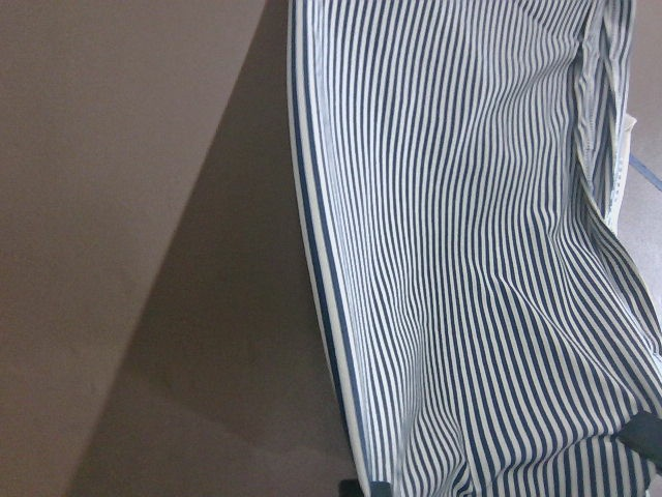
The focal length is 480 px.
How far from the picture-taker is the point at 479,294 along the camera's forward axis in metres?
0.29

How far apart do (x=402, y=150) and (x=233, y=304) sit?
13.7 cm

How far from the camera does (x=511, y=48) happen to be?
339mm

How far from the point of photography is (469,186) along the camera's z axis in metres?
0.31

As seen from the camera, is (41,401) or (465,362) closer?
(41,401)

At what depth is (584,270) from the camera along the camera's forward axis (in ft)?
1.07

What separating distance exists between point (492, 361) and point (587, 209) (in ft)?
0.50

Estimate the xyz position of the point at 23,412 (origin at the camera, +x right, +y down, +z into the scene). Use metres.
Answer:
(-0.128, 0.067, 0.199)

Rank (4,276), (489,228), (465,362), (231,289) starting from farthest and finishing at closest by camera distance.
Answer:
(489,228), (465,362), (231,289), (4,276)

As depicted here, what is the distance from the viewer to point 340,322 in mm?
180

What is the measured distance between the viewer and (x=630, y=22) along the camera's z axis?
0.40m

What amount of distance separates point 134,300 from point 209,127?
94 mm

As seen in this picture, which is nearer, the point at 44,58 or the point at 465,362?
the point at 44,58

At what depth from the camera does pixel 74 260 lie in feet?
0.70

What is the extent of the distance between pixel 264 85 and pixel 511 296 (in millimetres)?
193

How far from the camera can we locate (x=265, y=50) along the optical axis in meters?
0.27

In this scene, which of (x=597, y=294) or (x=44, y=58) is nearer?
(x=44, y=58)

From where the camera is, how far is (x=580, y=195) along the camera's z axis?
1.162 feet

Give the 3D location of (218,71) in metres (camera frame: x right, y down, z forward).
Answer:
(-0.059, -0.093, 0.251)

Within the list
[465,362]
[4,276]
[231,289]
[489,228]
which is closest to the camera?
[4,276]

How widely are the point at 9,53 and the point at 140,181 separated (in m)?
0.07

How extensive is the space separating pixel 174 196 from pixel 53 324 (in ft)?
0.26

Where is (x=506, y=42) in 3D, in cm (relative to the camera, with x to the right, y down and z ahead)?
(12.3, -14.6, 33.7)
